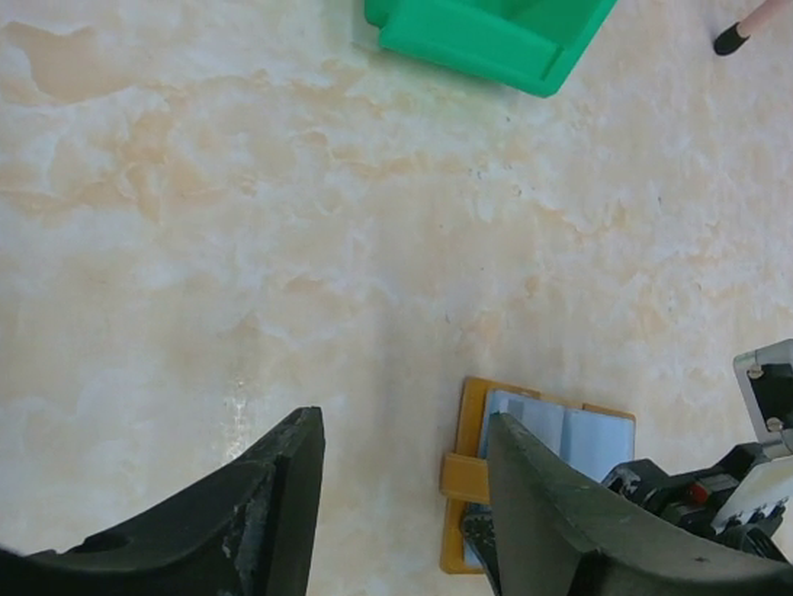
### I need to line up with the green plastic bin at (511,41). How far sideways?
Right 56 mm

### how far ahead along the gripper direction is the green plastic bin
243 mm

